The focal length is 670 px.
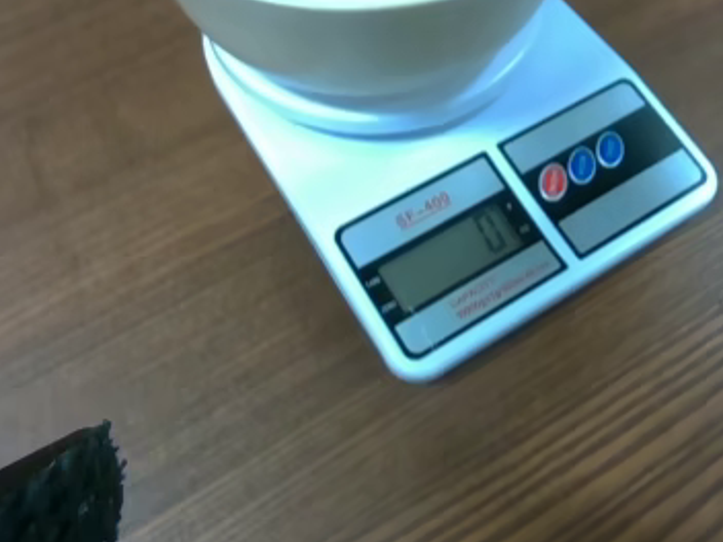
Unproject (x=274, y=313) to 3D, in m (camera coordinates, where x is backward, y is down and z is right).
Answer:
(-0.258, 0.015, -0.032)

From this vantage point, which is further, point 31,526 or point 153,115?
point 153,115

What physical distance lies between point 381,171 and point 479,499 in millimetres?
122

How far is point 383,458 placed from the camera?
23.3 centimetres

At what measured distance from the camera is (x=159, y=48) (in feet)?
1.04

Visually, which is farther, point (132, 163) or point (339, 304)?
point (132, 163)

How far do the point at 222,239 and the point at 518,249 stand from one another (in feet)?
0.38

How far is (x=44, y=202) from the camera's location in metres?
0.29

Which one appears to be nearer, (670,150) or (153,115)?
(670,150)

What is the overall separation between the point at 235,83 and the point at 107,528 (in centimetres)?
20.8

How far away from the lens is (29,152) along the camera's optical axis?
29.7 centimetres

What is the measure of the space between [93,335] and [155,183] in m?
0.07

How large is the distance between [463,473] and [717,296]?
0.12 meters

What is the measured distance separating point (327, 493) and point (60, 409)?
9.9 cm

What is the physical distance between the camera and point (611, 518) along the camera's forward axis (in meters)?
0.22

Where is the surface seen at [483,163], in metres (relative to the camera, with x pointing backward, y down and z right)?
(-0.252, -0.042, 0.047)

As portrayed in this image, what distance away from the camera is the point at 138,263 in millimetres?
271

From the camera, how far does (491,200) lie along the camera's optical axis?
24.7 centimetres

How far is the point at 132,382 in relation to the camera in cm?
25.1

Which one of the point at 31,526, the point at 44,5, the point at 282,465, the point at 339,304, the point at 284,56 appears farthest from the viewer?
the point at 44,5

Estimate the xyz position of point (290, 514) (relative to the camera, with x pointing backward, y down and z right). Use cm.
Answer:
(-22.8, 8.0, -2.2)

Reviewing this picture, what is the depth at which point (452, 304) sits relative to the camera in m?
0.23

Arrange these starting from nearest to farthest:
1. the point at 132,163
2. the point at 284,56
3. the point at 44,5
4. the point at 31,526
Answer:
the point at 31,526 < the point at 284,56 < the point at 132,163 < the point at 44,5
